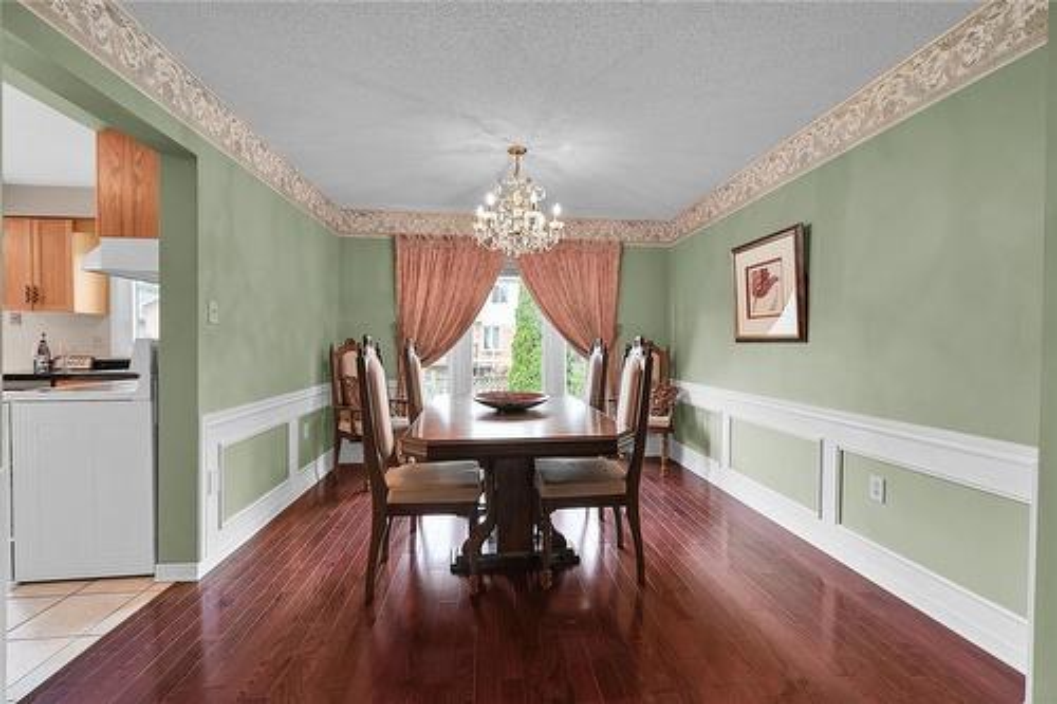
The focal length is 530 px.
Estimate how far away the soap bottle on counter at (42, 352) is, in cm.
481.2
